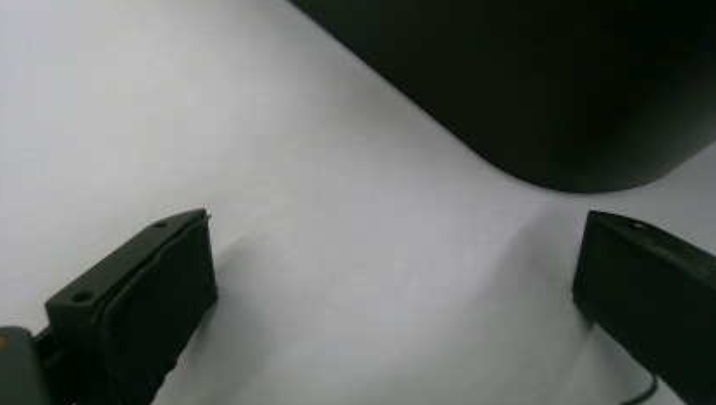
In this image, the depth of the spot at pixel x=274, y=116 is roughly 4.8 in.
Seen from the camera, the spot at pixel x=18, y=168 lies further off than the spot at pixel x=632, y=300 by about 1.7 in.
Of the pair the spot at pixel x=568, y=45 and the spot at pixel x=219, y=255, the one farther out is the spot at pixel x=219, y=255.
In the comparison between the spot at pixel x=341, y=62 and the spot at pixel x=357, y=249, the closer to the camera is the spot at pixel x=357, y=249.
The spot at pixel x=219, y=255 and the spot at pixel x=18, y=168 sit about 2.9 in from each other.
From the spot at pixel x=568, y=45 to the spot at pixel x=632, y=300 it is 2.0 in.
